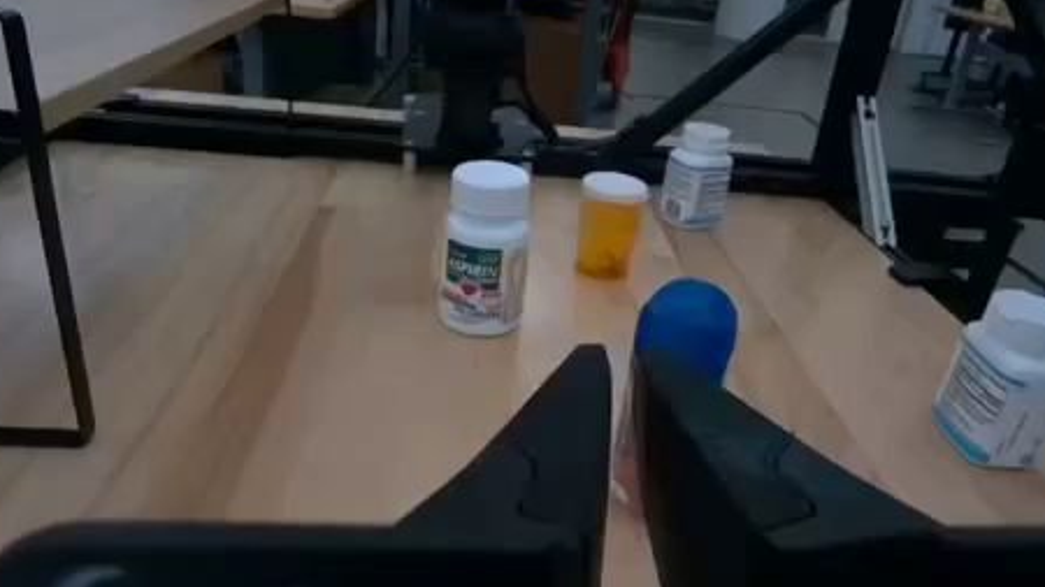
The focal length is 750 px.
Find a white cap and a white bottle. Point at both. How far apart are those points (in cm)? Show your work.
White cap: at (491, 182), depth ≈ 40.9 cm
White bottle: at (1006, 386), depth ≈ 37.0 cm
Offset across the image ≈ 28.0 cm
Depth offset = 40.9 - 37.0 = 3.9 cm
Distance = sqrt(offset across the image^2 + depth offset^2) = sqrt(28.0^2 + 3.9^2) = 28.3 cm
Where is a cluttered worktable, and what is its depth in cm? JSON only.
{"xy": [298, 400], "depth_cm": 36.7}
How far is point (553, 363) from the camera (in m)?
0.427
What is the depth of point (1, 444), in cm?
31.5
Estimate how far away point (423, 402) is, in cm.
38.0
